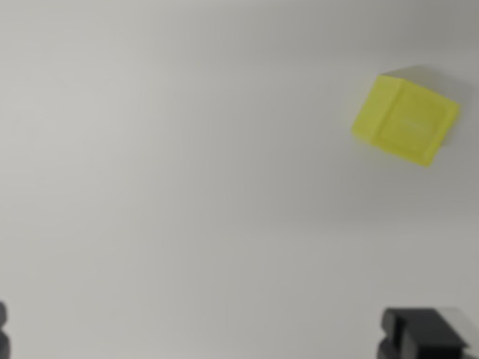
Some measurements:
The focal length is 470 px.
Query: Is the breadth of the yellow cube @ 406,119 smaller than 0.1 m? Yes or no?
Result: Yes
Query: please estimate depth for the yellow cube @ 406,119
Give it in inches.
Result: 14.6 in
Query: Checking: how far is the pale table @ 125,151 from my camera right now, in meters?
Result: 0.440 m
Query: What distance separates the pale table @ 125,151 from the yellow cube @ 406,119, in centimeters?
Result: 24.0 cm
